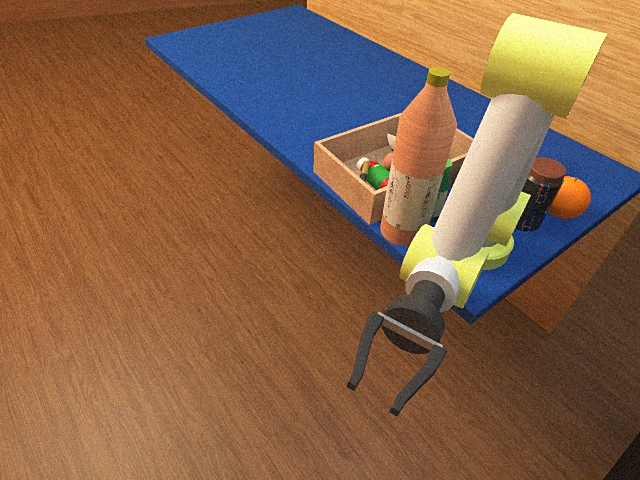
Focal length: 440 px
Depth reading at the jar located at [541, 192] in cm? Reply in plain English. About 78 cm.
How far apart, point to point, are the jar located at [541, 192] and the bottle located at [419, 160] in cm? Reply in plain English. They're about 26 cm apart.
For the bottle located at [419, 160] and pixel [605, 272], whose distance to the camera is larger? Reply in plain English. The more distant is pixel [605, 272].
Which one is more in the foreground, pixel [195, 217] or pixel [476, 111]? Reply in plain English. I'd say pixel [476, 111].
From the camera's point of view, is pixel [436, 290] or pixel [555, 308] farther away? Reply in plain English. I'd go with pixel [555, 308].
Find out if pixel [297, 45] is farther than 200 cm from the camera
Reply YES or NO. NO
